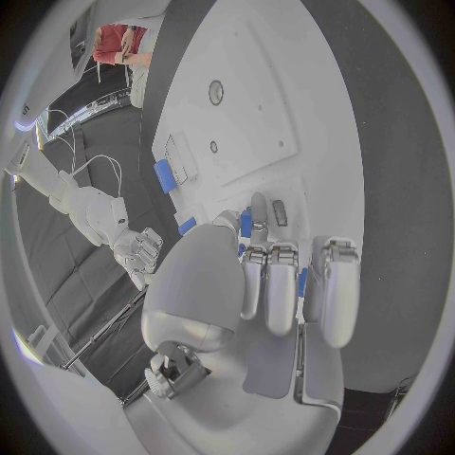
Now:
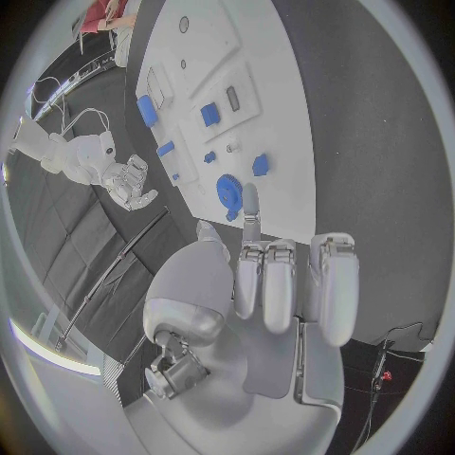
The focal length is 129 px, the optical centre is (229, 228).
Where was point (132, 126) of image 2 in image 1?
[147, 176]
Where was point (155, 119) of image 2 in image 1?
[175, 187]
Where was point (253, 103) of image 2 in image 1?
[306, 230]
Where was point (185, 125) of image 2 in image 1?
[211, 209]
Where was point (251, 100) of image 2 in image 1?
[305, 225]
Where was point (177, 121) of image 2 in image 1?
[202, 201]
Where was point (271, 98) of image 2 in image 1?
[327, 226]
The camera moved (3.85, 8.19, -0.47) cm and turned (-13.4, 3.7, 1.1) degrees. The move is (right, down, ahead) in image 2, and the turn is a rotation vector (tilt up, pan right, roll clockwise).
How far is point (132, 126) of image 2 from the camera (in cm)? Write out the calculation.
Match in image 1: (147, 176)
Lens distortion: too large to triangulate
Depth by eye ≈ 40.9 cm
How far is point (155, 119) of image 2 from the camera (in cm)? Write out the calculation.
Match in image 1: (175, 187)
Lens distortion: too large to triangulate
Depth by eye ≈ 24.3 cm
